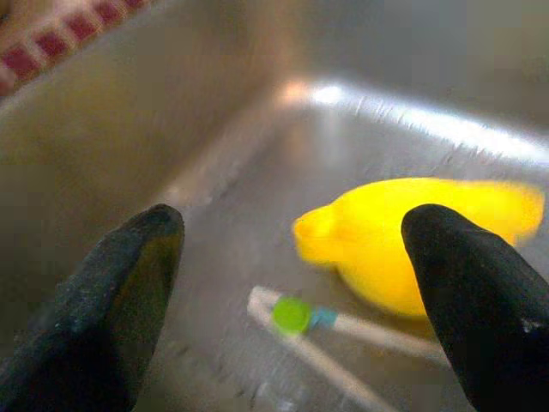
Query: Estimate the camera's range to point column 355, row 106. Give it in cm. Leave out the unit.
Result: 32.4
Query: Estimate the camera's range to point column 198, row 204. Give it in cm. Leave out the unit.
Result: 30.9
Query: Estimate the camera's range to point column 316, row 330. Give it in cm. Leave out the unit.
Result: 23.1
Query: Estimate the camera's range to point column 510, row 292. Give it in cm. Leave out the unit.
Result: 6.1
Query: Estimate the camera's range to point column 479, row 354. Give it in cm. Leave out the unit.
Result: 6.8
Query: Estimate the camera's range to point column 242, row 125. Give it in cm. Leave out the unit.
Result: 32.9
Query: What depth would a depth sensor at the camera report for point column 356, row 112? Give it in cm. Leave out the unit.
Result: 32.6
